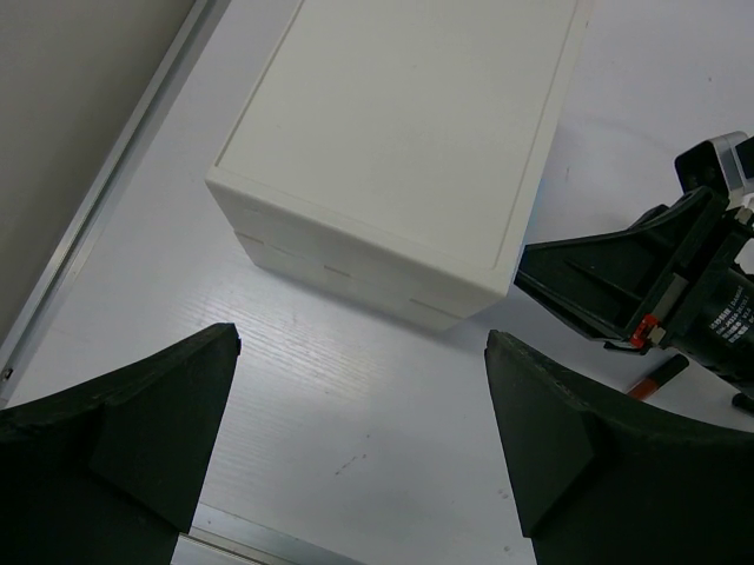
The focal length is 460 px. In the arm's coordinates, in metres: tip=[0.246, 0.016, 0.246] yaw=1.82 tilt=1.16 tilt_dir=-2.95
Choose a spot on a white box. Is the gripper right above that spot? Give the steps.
White box: pixel (375, 173)
Spot straight below the gripper: (336, 384)
Gap right in the image ~ 0.013 m
Gap up in the image ~ 0.101 m
Image right, in the arm's axes = (cos(yaw), sin(yaw)) = (cos(1.82), sin(1.82)) = (-0.247, 0.969)
Image up, in the arm's axes = (-sin(yaw), cos(yaw)) = (-0.969, -0.247)
Move = gap right * image right + gap up * image up = 0.013 * (-0.247, 0.969) + 0.101 * (-0.969, -0.247) = (-0.101, -0.012) m
Target = tip + move = (0.246, 0.016) + (-0.101, -0.012) = (0.145, 0.004) m
Length of the move = sqrt((-0.101)**2 + (-0.012)**2) = 0.102 m
Lined up (within 0.02 m)? 0.102 >= 0.02, so no
